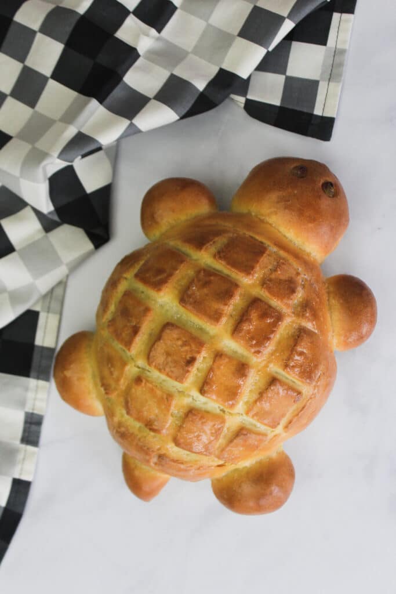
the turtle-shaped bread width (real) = 18.2cm.
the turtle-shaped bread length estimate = 27.5cm.
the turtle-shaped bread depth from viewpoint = 56.8cm.
